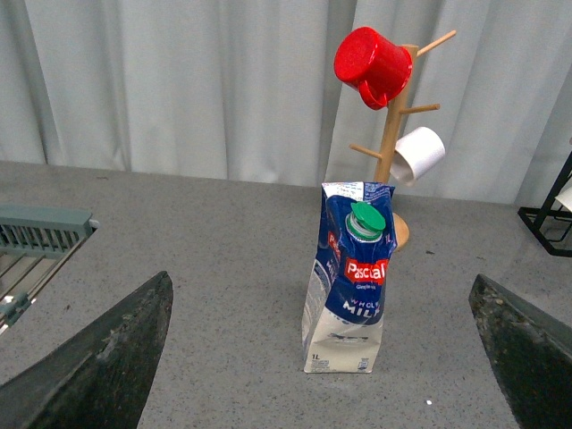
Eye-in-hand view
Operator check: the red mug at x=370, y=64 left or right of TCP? Right.
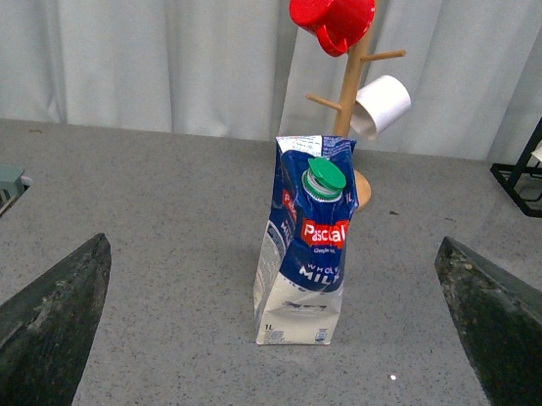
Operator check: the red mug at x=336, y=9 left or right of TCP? Right.
